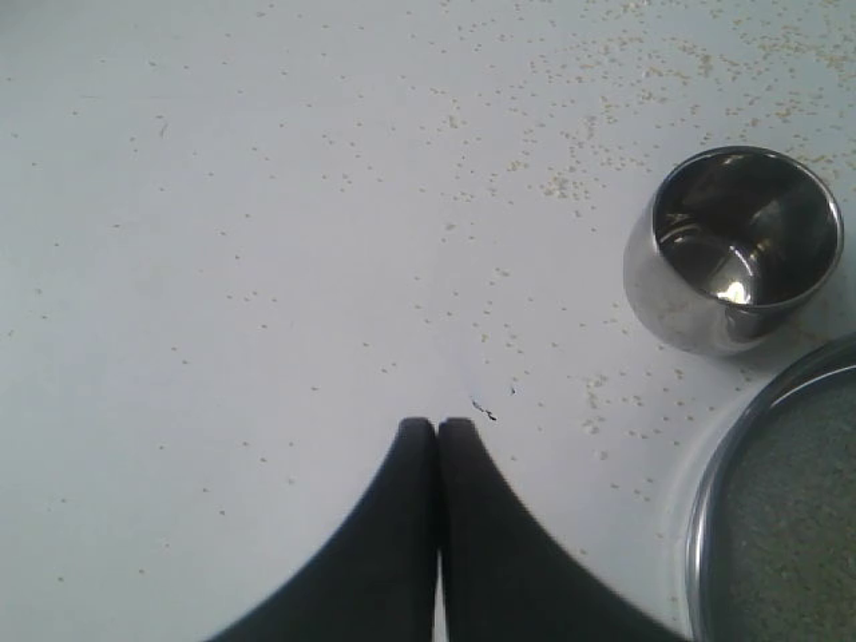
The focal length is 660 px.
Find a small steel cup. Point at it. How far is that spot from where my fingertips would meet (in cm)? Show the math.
Where the fingertips would meet: at (436, 466), depth ≈ 12.0 cm
Small steel cup: at (736, 241), depth ≈ 30.4 cm
Forward = object depth - fingertip depth = 30.4 - 12.0 = 18.4 cm
Right of the fingertips ≈ 14.0 cm
Down from the fingertips ≈ -5.5 cm
Total distance = √(forward² + right² + down²) = √(18.4² + 14.0² + (-5.5)²) = 23.8 cm
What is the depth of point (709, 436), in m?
0.295
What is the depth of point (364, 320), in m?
0.334
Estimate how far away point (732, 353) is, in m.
0.287
